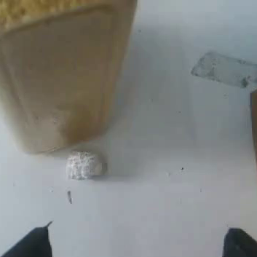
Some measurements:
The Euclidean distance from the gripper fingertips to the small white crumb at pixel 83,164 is 95 millimeters.
